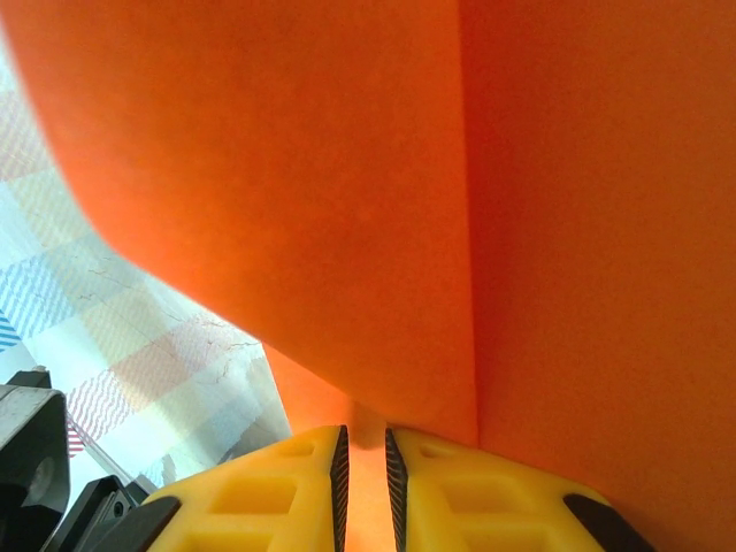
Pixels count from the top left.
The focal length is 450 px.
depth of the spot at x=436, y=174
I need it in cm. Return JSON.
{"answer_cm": 6.0}
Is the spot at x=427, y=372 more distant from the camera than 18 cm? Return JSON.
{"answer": false}
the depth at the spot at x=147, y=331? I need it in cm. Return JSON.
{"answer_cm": 16.8}
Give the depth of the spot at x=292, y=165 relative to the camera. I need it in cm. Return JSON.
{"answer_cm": 7.1}
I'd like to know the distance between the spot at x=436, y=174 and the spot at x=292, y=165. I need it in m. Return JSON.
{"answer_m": 0.023}
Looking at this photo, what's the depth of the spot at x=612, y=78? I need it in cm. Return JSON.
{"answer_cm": 4.3}
